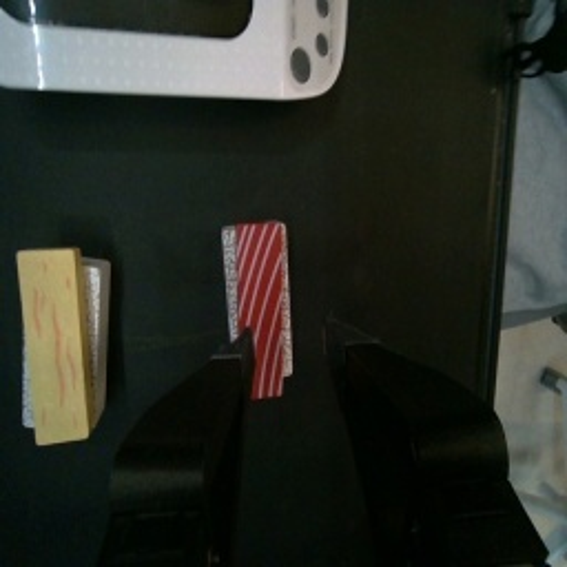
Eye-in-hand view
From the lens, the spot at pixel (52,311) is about 177 millimetres away.
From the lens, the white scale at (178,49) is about 179 millimetres away.
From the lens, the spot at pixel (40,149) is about 189 millimetres away.
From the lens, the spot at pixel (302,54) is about 202 millimetres away.
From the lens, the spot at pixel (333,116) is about 222 millimetres away.
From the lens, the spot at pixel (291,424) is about 244 millimetres away.
